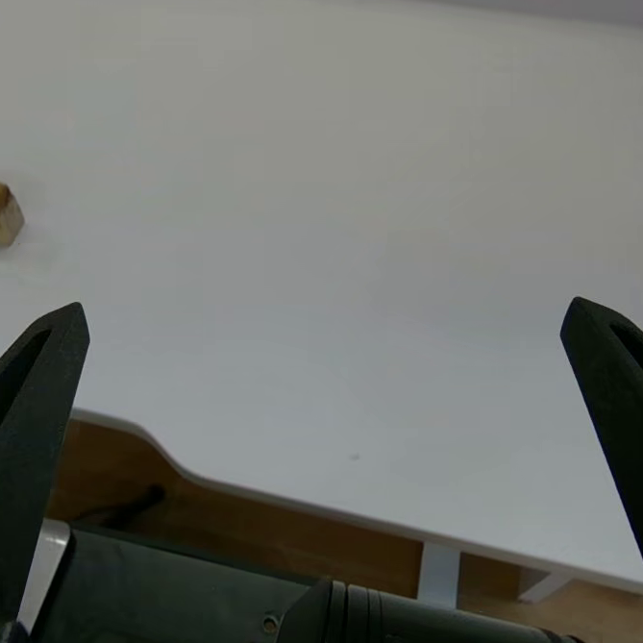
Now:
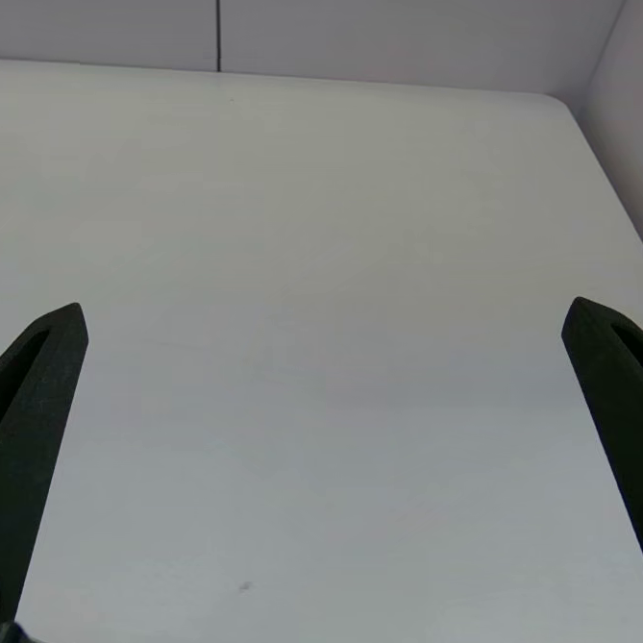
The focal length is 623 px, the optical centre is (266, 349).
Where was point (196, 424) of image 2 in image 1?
[321, 320]
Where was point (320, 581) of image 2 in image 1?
[411, 457]
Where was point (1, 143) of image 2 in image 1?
[166, 54]
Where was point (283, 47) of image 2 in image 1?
out of view
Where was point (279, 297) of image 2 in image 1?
[405, 220]
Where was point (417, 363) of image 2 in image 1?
[525, 294]
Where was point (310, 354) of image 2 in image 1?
[427, 273]
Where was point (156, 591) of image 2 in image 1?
[278, 444]
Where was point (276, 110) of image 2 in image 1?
[423, 36]
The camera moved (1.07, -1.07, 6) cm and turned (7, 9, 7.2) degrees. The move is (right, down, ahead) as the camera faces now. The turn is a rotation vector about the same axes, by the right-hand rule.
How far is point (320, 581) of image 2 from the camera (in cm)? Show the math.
In image 1: (411, 457)
Lens distortion: small
Without the rotation = (411, 457) rotated by (-7, -9, -7.2) degrees = (330, 520)
Shift in y = 520 − 581 = -61 px
Pixels from centre = 520 − 349 = 171 px
Depth = (focal length × move down − pixels from centre × move ahead) / shift = (623 × (-1.07) − 171 × 6) / (-61) = (-666.61 − 1026) / (-61) = -1692.61 / (-61) = 27.7 cm
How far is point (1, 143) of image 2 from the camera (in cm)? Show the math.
In image 1: (166, 54)
Lens distortion: small
Without the rotation = (166, 54) rotated by (-7, -9, -7.2) degrees = (38, 153)
Shift in x = 38 − 1 = 37 px
Pixels from centre = 38 − 266 = -228 px
Depth = (focal length × move right − pixels from centre × move ahead) / shift = (623 × 1.07 − (-228) × 6) / 37 = (666.61 − (-1368)) / 37 = 2034.61 / 37 = 55.0 cm
